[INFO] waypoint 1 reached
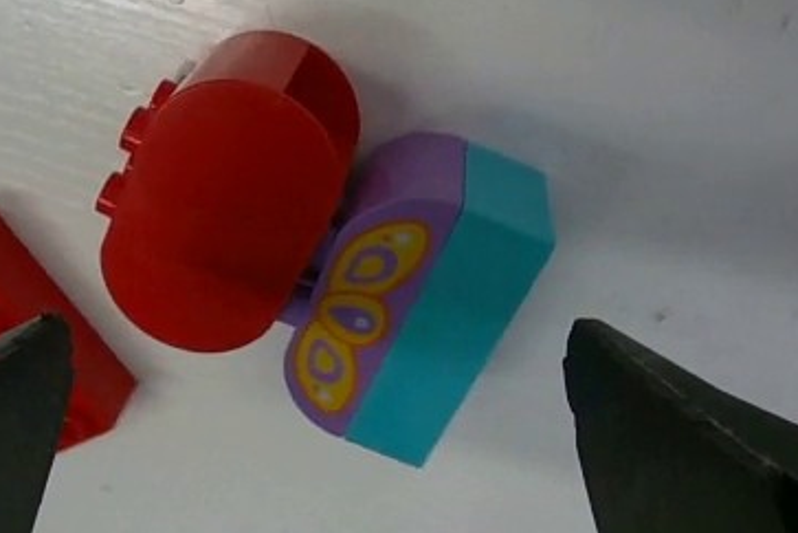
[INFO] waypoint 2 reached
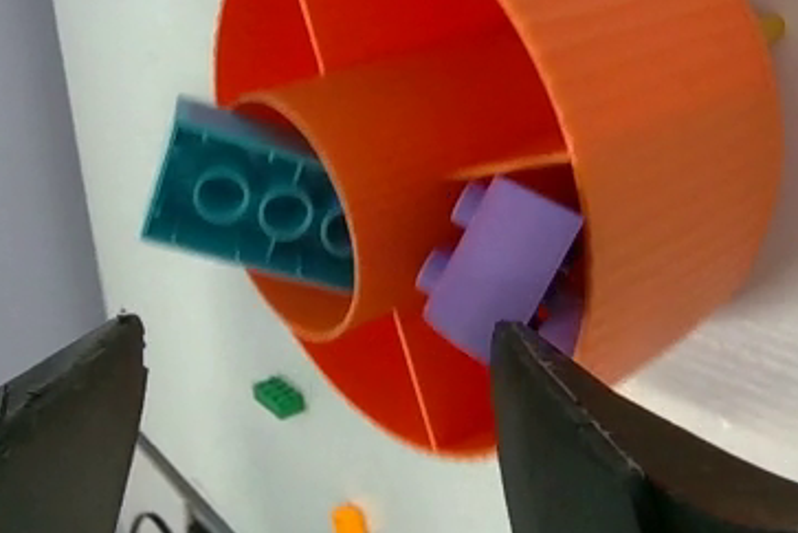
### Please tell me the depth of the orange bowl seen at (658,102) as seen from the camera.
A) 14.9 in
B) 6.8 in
B

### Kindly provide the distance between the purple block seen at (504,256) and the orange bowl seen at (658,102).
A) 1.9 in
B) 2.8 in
A

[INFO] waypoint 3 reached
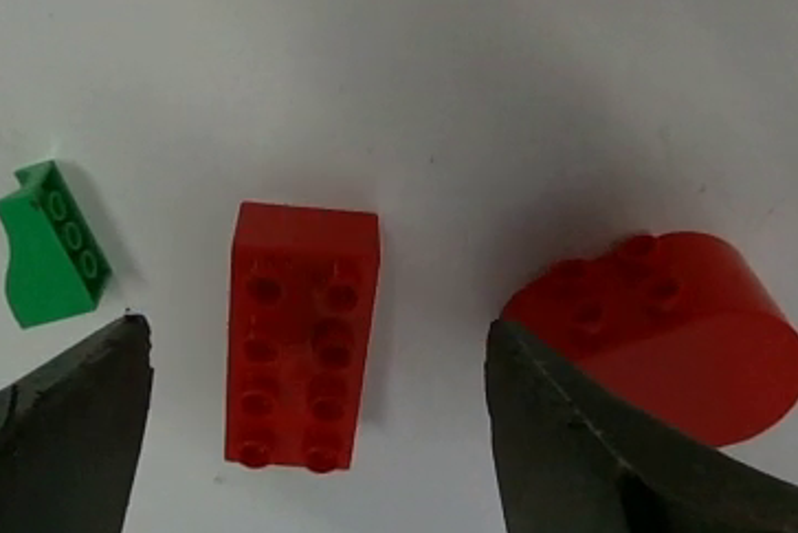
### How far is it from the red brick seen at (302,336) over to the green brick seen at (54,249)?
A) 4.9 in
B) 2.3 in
B

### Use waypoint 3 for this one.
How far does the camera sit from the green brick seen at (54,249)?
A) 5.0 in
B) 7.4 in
B

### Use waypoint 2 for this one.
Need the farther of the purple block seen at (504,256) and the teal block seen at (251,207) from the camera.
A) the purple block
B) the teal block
B

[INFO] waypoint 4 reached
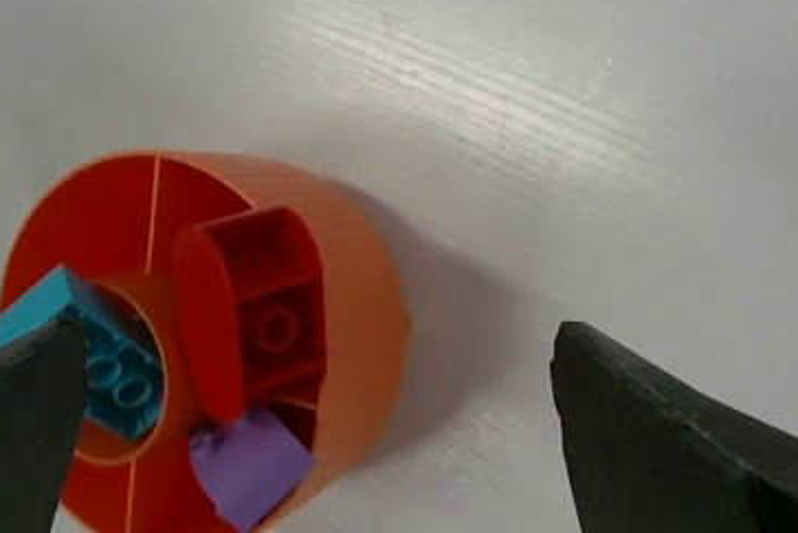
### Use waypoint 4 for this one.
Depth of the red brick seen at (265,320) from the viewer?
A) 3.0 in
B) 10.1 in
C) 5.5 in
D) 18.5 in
B

